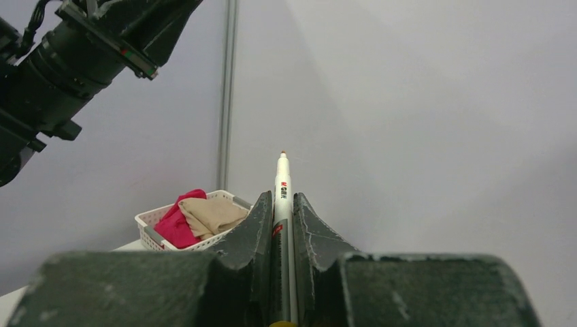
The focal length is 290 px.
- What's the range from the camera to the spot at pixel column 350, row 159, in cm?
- About 79.9 cm.
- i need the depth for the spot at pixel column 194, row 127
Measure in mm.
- Its depth is about 922 mm.
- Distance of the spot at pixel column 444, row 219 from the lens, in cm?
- 69.6 cm.
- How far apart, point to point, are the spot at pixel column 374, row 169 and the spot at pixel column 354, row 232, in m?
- The distance is about 0.194 m.
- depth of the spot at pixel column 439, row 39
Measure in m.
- 0.635 m, roughly.
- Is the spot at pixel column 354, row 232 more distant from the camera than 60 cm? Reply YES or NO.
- YES
